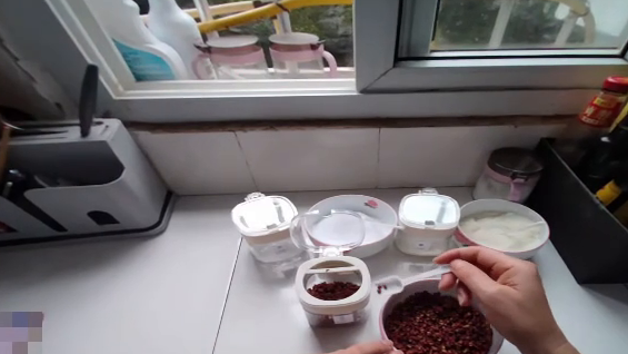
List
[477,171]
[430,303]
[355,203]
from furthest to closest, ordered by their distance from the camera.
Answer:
[477,171], [355,203], [430,303]

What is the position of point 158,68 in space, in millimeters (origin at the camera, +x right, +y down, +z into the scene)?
(-214, -199, 577)

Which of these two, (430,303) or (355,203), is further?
(355,203)

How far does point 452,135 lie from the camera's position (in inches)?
21.87

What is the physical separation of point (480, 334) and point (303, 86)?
46.8cm

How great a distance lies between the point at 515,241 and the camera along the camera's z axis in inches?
15.68

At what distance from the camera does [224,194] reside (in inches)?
24.43

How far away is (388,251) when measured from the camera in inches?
18.08

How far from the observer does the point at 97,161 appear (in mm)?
466

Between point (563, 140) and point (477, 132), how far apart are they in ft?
0.412

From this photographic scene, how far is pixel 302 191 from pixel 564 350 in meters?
0.463

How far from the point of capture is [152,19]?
1.950 feet

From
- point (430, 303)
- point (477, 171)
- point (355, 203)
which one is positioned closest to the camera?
point (430, 303)

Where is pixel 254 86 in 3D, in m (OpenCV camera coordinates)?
(-0.078, -0.163, 0.536)

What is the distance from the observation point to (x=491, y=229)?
16.94 inches

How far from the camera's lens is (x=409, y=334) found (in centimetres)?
32.2

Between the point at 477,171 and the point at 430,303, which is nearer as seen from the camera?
the point at 430,303

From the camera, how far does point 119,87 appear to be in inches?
21.19

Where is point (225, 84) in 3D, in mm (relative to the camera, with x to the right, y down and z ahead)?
(-118, -167, 548)

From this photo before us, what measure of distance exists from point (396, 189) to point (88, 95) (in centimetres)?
43.2

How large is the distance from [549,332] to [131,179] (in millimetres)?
499

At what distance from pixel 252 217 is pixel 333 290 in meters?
0.152
